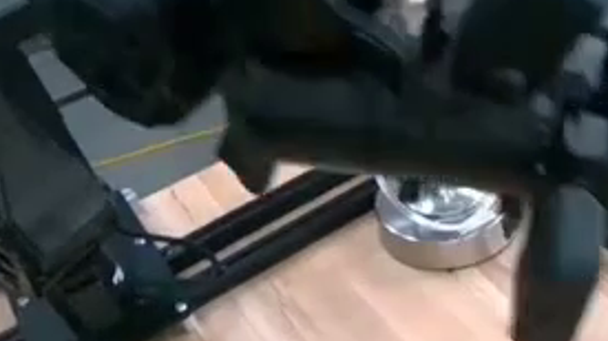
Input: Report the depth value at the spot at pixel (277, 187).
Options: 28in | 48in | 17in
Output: 28in
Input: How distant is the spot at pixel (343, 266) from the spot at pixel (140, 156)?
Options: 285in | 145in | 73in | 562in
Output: 73in
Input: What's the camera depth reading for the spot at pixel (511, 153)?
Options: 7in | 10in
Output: 10in
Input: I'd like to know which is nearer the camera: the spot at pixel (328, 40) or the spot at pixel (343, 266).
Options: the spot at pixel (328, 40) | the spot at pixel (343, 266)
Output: the spot at pixel (328, 40)
